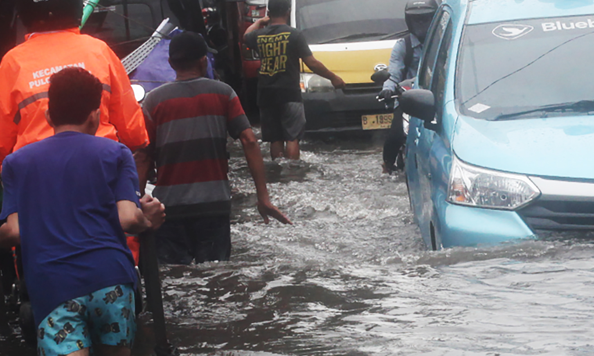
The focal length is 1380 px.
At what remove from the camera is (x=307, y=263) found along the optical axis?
776 centimetres

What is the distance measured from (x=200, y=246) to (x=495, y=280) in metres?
1.80

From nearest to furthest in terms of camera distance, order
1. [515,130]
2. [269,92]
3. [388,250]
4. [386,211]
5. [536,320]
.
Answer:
1. [536,320]
2. [515,130]
3. [388,250]
4. [386,211]
5. [269,92]

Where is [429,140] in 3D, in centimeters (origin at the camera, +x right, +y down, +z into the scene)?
(74, -21, 766)

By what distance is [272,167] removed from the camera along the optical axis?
42.4ft

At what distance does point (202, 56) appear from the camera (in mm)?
7377

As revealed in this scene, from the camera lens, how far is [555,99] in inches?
285

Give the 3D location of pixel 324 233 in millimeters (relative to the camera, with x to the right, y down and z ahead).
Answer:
(190, 383, 9597)

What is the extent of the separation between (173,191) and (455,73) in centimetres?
168

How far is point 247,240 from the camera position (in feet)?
31.2

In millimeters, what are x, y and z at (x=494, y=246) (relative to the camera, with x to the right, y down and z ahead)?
(935, 324, 6511)

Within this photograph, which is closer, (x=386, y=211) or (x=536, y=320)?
(x=536, y=320)

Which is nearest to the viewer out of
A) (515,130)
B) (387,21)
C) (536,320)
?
(536,320)

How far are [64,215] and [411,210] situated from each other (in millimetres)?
4910

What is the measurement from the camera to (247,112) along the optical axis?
1759 centimetres

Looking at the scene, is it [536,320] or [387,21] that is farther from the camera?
[387,21]

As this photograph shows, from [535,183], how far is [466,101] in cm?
103

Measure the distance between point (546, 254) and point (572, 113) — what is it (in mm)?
1040

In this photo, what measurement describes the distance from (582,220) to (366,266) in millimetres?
1339

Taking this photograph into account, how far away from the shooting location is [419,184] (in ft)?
26.1

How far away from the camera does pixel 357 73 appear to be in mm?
14649

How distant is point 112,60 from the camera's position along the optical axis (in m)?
5.61

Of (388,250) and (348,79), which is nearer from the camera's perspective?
(388,250)
